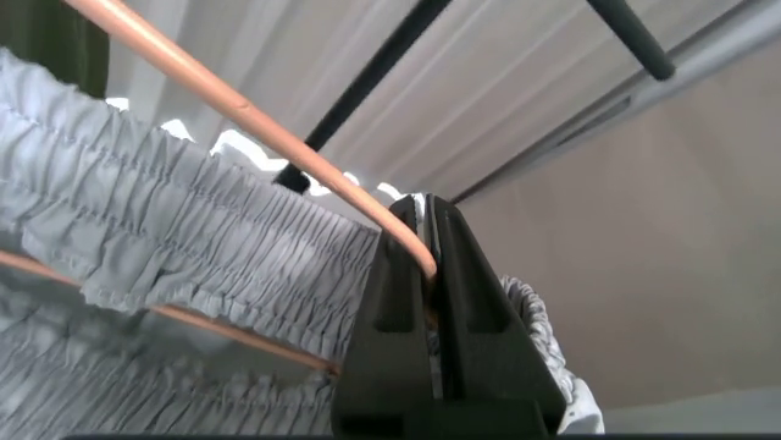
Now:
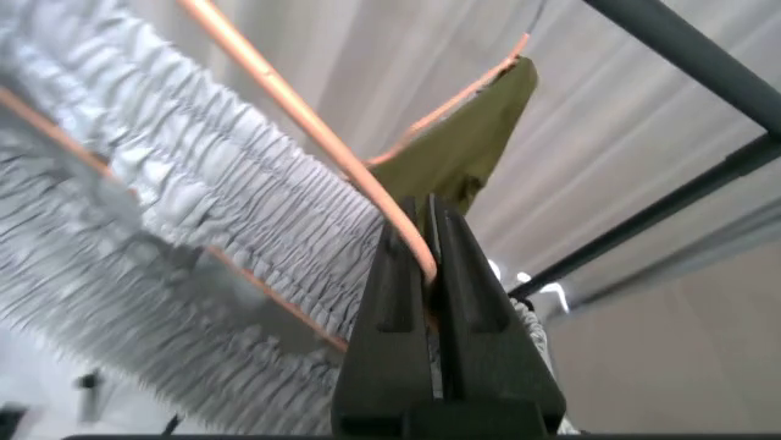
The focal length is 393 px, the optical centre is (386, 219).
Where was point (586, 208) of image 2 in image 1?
[429, 114]
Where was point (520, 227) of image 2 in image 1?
[365, 136]
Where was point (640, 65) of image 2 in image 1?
out of view
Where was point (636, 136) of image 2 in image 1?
[469, 31]
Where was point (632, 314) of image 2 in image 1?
[474, 223]
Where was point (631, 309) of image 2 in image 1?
[473, 218]
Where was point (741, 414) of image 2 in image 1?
[548, 300]
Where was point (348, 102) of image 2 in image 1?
out of view
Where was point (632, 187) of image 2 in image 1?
[471, 92]
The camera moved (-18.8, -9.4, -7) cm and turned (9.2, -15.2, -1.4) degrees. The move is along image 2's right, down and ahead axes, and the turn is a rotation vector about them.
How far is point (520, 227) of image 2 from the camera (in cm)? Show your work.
Same point in image 1: (365, 136)
Lens distortion: small
Corrected for the turn = (365, 136) rotated by (-9.2, 15.2, 1.4) degrees = (471, 200)
Parallax in x = 471 - 520 = -49 px
Pixels from centre = 471 - 386 = 85 px
Depth = (focal length * move right - pixels from centre * move ahead) / parallax = (393 * (-18.8) - 85 * (-7)) / (-49) = (-7388.4 - (-595)) / (-49) = -6793.4 / (-49) = 138.6 cm
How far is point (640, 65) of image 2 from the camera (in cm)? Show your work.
Same point in image 1: out of view, so can't triangulate
Depth by eye: about 90.0 cm
